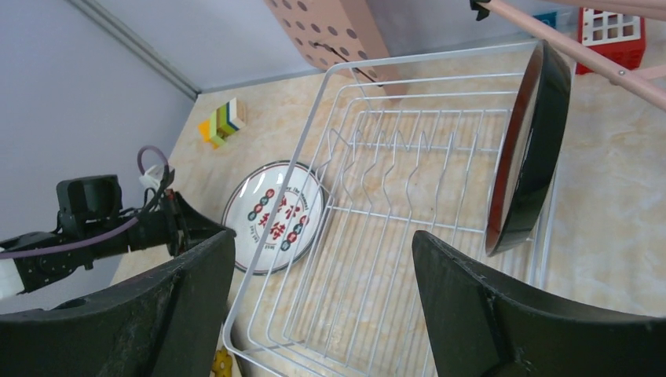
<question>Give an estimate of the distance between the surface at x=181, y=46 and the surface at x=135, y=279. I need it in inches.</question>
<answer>Approximately 32.9 in.</answer>
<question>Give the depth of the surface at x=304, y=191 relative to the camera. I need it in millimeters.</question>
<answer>The depth is 576 mm.</answer>
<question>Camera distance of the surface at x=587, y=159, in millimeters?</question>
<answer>The camera is 391 mm from the surface at x=587, y=159.</answer>
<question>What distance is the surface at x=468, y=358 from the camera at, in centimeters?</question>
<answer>It's 9.0 cm away.</answer>
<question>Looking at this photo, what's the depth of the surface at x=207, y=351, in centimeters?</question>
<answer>I'd estimate 11.3 cm.</answer>
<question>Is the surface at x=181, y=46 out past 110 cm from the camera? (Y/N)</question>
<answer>N</answer>
